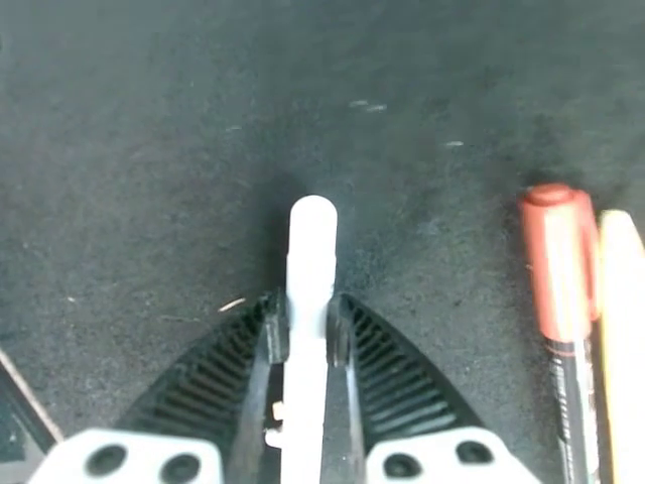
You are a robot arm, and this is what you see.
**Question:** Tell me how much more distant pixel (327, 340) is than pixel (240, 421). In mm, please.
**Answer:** 44 millimeters

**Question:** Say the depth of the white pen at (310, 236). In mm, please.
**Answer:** 129 millimeters

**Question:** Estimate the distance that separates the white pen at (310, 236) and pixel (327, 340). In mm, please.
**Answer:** 31 millimeters

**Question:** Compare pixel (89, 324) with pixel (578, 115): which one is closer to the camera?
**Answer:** Pixel (578, 115)

